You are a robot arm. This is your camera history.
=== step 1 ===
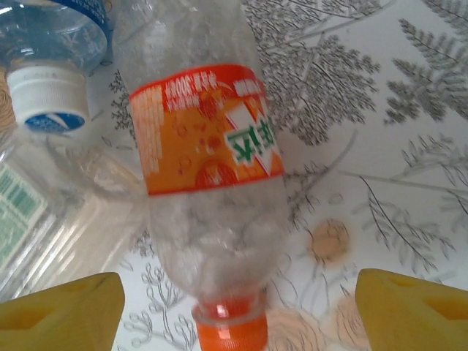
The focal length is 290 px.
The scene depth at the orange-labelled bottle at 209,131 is 96 mm.
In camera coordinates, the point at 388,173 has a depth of 136 mm.
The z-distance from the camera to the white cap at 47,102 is 124 mm.
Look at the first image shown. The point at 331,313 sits 134 mm from the camera.
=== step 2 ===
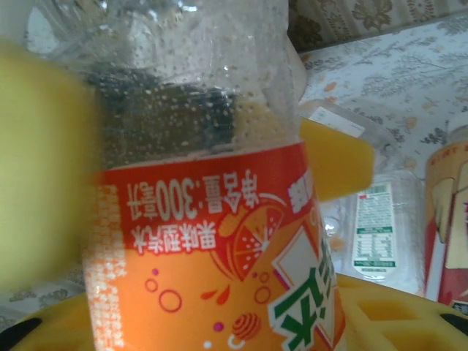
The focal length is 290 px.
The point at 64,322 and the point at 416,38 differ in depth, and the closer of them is the point at 64,322.
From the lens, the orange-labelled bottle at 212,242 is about 47 mm away.
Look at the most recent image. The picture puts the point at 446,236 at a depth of 180 mm.
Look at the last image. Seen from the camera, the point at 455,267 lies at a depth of 167 mm.
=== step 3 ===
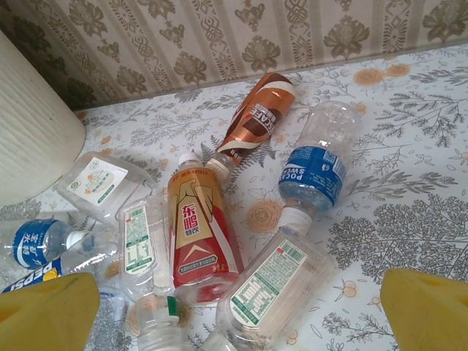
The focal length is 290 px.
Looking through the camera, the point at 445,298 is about 69 mm away.
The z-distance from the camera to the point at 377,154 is 342 mm.
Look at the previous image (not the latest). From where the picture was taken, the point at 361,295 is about 71 mm away.
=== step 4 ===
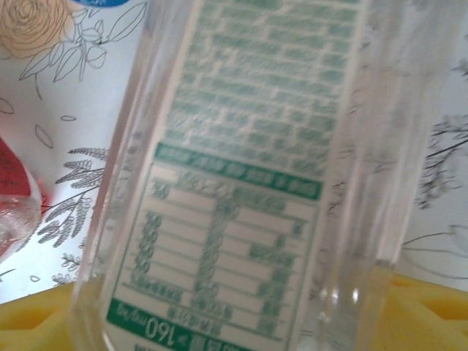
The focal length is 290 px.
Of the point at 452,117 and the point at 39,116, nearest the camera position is the point at 452,117.
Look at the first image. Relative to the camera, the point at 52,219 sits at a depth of 103 mm.
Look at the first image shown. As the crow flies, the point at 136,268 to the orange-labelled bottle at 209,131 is 96 mm.
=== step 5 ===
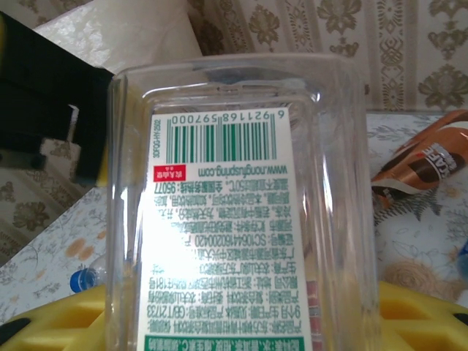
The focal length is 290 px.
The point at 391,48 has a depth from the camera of 421 mm.
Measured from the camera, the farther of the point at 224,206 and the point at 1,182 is the point at 1,182.
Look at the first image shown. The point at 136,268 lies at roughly 152 mm from the camera.
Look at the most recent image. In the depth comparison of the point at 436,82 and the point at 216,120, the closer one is the point at 216,120.
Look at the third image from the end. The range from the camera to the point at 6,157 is 433 mm.
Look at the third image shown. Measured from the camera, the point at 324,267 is 238 mm away.
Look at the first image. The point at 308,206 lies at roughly 141 mm from the camera.
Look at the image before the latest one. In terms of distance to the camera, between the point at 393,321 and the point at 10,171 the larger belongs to the point at 10,171.
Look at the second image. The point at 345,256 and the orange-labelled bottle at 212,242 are 206 mm apart.
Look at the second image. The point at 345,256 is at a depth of 225 mm.
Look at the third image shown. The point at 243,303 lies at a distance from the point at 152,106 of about 436 mm.
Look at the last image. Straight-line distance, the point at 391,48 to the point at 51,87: 455 mm.
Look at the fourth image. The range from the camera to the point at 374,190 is 95 mm.
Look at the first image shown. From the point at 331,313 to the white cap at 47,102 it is 161 mm.
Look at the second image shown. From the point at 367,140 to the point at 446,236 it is 125 mm.
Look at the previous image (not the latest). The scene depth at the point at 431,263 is 91 mm.
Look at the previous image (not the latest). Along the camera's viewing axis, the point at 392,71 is 95 mm out.
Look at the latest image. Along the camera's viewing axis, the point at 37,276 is 480 mm out.
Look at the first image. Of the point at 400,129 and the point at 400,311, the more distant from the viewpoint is the point at 400,129.
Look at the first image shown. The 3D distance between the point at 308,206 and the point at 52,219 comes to 109 mm.
